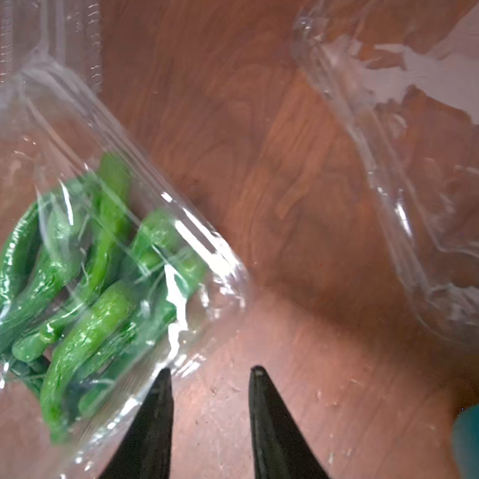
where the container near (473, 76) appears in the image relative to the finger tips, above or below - above
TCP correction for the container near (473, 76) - 114 millimetres to the right / 87 millimetres up
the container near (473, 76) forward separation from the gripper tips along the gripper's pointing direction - 81 millimetres
